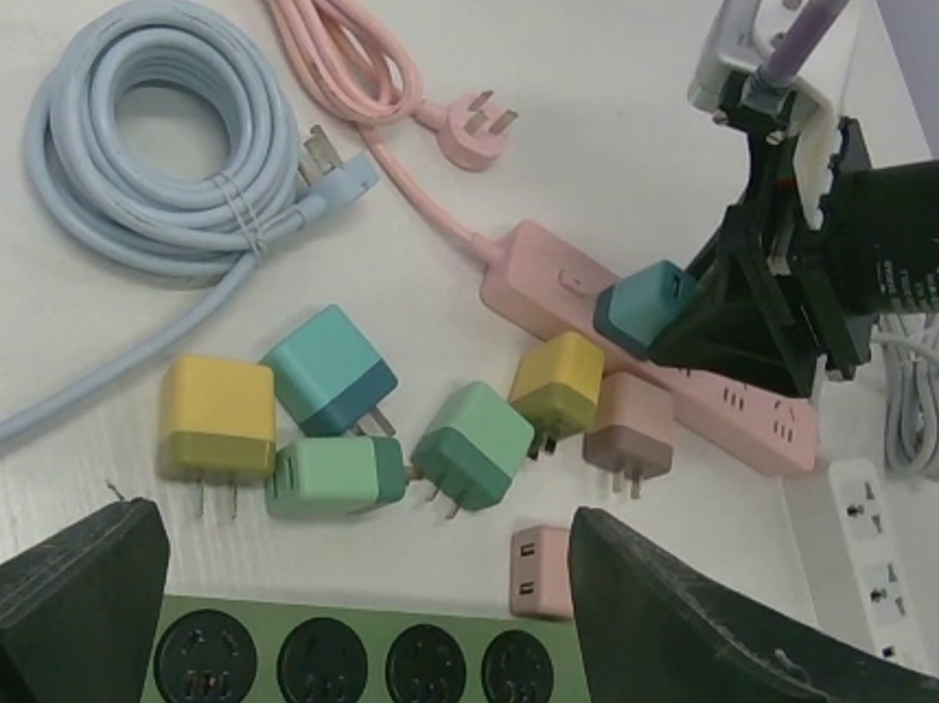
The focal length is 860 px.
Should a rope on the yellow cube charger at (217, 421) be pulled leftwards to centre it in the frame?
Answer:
No.
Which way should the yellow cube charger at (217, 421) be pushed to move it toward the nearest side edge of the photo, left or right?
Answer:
Left.
